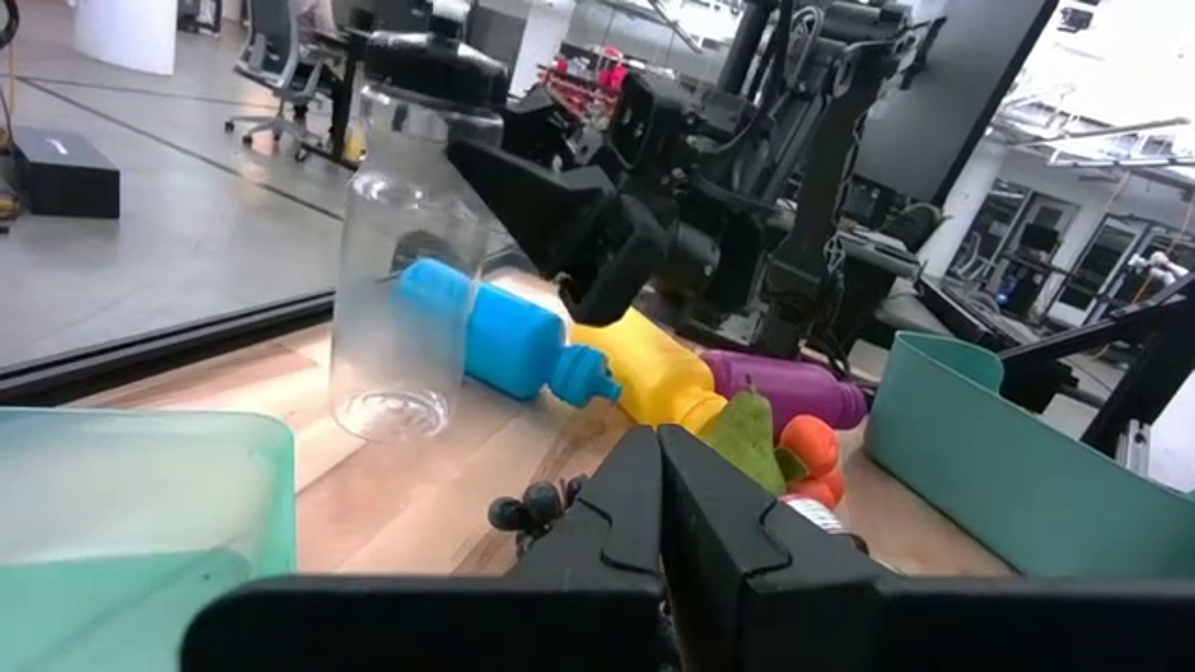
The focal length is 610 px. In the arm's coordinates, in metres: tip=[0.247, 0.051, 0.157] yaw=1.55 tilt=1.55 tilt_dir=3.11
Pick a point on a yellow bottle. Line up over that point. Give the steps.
Yellow bottle: pixel (661, 372)
Where the gripper would land: below the picture
Error right in the picture ~ 0.073 m
Error up in the picture ~ 0.334 m
Picture right, in the arm's axes = (cos(yaw), sin(yaw)) = (cos(1.55), sin(1.55)) = (0.021, 1.000)
Picture up, in the arm's axes = (-sin(yaw), cos(yaw)) = (-1.000, 0.021)
Move = error right * picture right + error up * picture up = 0.073 * (0.021, 1.000) + 0.334 * (-1.000, 0.021) = (-0.332, 0.080) m
Goal = tip + move = (0.247, 0.051) + (-0.332, 0.080) = (-0.085, 0.131) m
Distance to move = sqrt((-0.332)**2 + 0.080**2) = 0.342 m
Lined up already (within 0.02 m)? 0.342 >= 0.02, so no
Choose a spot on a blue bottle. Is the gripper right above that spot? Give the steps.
Blue bottle: pixel (520, 357)
Where the gripper would land: below the picture
Error right in the picture ~ -0.035 m
Error up in the picture ~ 0.331 m
Picture right, in the arm's axes = (cos(yaw), sin(yaw)) = (cos(1.55), sin(1.55)) = (0.021, 1.000)
Picture up, in the arm's axes = (-sin(yaw), cos(yaw)) = (-1.000, 0.021)
Move = error right * picture right + error up * picture up = -0.035 * (0.021, 1.000) + 0.331 * (-1.000, 0.021) = (-0.332, -0.028) m
Goal = tip + move = (0.247, 0.051) + (-0.332, -0.028) = (-0.085, 0.023) m
Distance to move = sqrt((-0.332)**2 + (-0.028)**2) = 0.333 m
Lined up (within 0.02 m)? 0.333 >= 0.02, so no
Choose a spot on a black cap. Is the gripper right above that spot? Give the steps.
Black cap: pixel (424, 64)
Where the gripper would land: below the picture
Error right in the picture ~ -0.110 m
Error up in the picture ~ 0.206 m
Picture right, in the arm's axes = (cos(yaw), sin(yaw)) = (cos(1.55), sin(1.55)) = (0.021, 1.000)
Picture up, in the arm's axes = (-sin(yaw), cos(yaw)) = (-1.000, 0.021)
Move = error right * picture right + error up * picture up = -0.110 * (0.021, 1.000) + 0.206 * (-1.000, 0.021) = (-0.208, -0.106) m
Goal = tip + move = (0.247, 0.051) + (-0.208, -0.106) = (0.039, -0.055) m
Distance to move = sqrt((-0.208)**2 + (-0.106)**2) = 0.233 m
Lined up (within 0.02 m)? 0.233 >= 0.02, so no
